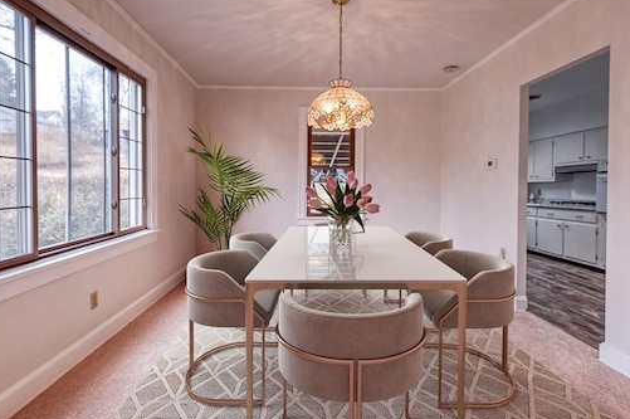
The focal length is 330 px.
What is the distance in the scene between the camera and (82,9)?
2.15 m

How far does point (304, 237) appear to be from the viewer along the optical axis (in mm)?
2643

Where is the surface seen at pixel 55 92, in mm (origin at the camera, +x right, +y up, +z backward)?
(-1684, 762, -2084)

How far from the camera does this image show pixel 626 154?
2137mm

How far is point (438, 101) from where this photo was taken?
191 inches

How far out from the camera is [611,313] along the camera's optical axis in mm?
2310

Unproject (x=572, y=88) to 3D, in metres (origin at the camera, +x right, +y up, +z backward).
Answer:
(3.65, 1.72, -4.70)

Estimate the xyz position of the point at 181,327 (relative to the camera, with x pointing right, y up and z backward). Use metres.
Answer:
(-1.11, -0.97, -2.81)

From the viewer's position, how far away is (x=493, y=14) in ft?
8.82

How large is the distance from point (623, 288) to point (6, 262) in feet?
11.9

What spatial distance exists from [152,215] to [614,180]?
3758 mm

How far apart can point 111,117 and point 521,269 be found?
13.0 feet

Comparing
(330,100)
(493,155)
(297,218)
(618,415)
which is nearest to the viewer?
(618,415)

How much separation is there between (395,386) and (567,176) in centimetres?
618

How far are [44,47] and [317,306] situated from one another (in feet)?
9.16

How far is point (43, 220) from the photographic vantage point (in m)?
2.05

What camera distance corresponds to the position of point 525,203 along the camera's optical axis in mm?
3263

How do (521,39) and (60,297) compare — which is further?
(521,39)

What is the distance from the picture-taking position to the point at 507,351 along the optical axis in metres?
2.32

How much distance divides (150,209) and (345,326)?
2693 mm

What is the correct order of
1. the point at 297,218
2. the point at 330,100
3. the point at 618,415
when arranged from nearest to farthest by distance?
the point at 618,415 → the point at 330,100 → the point at 297,218

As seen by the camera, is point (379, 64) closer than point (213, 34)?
No

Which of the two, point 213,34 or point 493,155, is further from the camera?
point 493,155
